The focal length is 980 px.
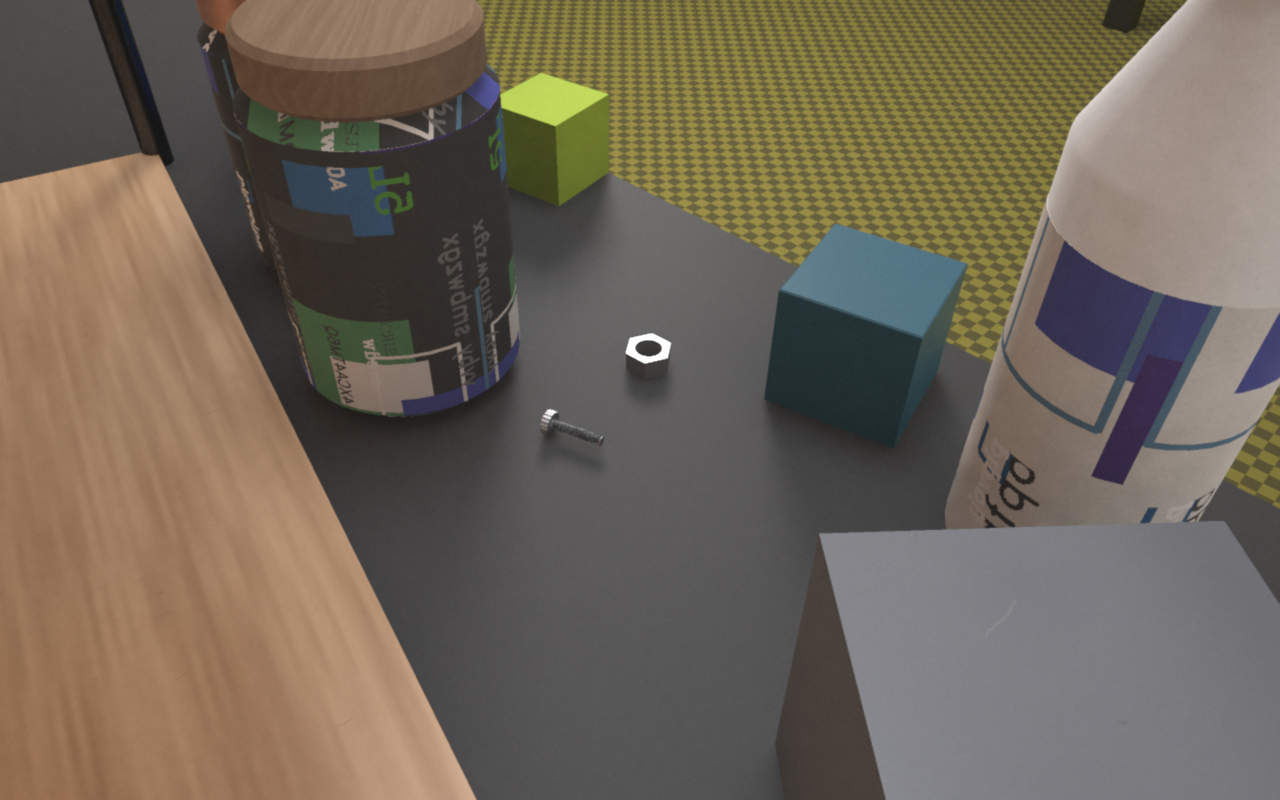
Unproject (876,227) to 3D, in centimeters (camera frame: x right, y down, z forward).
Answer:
(41.6, -30.4, 172.8)

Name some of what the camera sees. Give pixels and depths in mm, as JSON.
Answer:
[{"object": "jar", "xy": [382, 194], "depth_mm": 235}, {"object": "block", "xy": [862, 332], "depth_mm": 265}]

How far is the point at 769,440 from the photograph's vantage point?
0.936ft

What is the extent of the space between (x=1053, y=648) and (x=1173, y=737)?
0.019 metres

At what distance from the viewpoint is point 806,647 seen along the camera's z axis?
0.180 meters

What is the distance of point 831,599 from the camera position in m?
0.160

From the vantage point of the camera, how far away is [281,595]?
234mm

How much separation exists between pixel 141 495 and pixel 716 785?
0.165 metres

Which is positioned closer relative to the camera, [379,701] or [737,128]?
[379,701]

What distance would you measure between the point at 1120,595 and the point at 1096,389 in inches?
2.12

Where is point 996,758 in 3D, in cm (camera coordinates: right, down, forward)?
(5.0, 5.0, 13.7)

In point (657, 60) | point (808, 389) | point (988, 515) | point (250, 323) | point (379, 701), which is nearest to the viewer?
point (379, 701)

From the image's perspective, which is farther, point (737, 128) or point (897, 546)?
point (737, 128)

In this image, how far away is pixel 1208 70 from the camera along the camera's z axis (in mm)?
166

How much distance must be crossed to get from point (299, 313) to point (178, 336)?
65 mm

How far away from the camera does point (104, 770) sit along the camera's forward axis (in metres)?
0.201

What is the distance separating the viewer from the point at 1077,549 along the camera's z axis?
6.54 inches

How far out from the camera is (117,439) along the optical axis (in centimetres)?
27.3
